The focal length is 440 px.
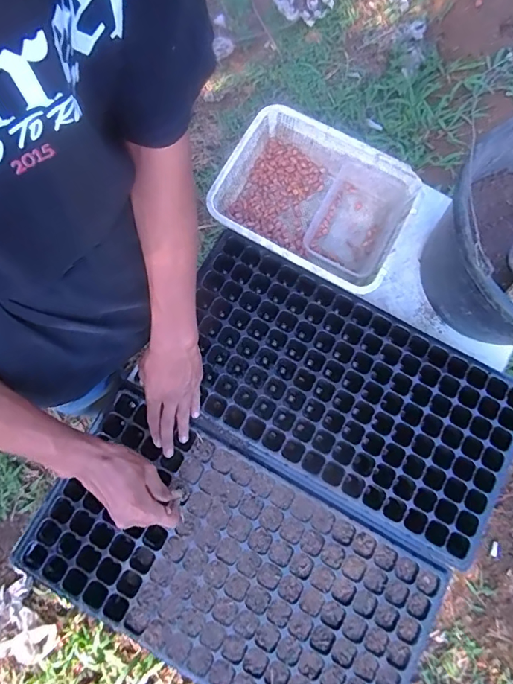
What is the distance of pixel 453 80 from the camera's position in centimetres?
143.5

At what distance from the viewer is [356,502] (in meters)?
0.617

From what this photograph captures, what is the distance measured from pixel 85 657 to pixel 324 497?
97.6 centimetres

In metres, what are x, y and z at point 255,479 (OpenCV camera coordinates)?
(-0.002, 0.185, 0.621)

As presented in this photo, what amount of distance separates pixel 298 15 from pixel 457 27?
563 millimetres

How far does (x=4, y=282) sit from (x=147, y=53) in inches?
8.50

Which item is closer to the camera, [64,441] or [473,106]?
[64,441]

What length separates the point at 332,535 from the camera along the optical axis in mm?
612

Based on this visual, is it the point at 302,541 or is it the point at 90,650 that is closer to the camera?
the point at 302,541

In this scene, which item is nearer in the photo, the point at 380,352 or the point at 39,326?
the point at 39,326

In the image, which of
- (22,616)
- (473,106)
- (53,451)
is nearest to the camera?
(53,451)

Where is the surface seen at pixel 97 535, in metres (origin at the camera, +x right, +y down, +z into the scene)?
(-0.210, 0.253, 0.607)

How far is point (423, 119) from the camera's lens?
1437 mm

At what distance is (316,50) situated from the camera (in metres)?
1.472

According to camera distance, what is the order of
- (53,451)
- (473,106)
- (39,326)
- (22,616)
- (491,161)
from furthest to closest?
(473,106)
(22,616)
(491,161)
(53,451)
(39,326)

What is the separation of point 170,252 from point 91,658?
4.012ft

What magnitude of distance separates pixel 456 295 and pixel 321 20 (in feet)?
4.616

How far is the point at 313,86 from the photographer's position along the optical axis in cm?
146.3

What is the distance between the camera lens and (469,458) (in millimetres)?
626

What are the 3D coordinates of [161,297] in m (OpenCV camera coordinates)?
(-0.101, -0.049, 0.464)

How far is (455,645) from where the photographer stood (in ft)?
3.930

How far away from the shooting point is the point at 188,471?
2.033ft

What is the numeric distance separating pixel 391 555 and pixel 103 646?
968 mm
